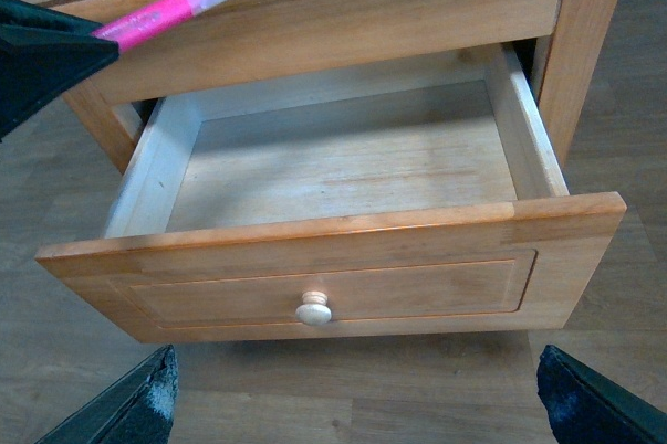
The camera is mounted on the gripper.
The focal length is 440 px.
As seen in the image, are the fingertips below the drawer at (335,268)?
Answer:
yes
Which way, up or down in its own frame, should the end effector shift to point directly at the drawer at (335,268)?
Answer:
down
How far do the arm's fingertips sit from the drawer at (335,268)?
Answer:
~7.3 inches
